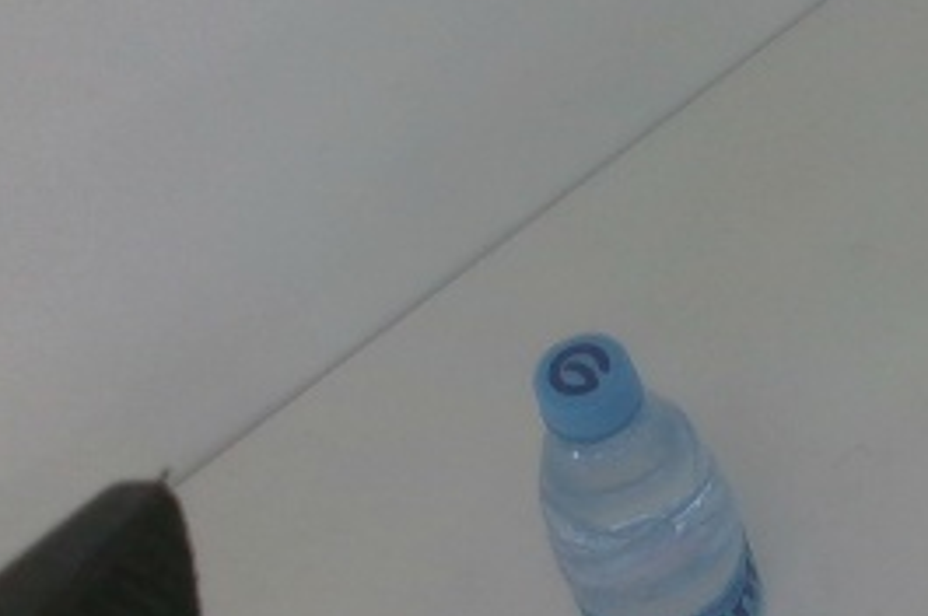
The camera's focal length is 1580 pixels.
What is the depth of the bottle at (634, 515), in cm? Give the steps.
True span ≈ 5.9 cm
Endpoints: (557, 555), (720, 473)
Span in the image = √((720 - 557)² + (555 - 473)²) = 182 px
Distance = focal length · true span / span in the image = 1580 · 5.9 / 182 = 51.2 cm
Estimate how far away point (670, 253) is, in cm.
73.6
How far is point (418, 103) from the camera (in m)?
0.689
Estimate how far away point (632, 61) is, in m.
0.759
